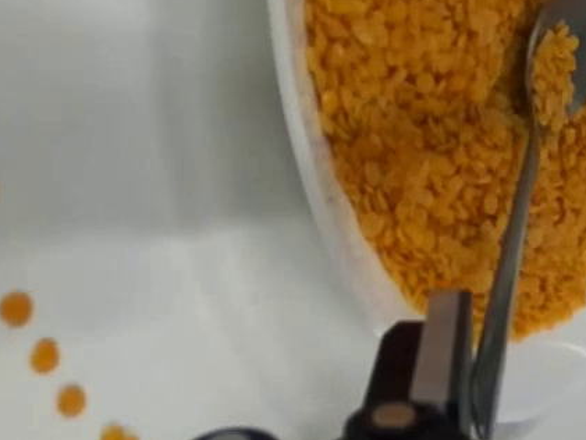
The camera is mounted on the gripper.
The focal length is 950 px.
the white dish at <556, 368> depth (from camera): 0.225 m.
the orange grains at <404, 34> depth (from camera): 0.181 m.
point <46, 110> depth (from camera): 0.137 m.
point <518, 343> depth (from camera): 0.218 m.
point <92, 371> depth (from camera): 0.145 m.
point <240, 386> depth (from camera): 0.166 m.
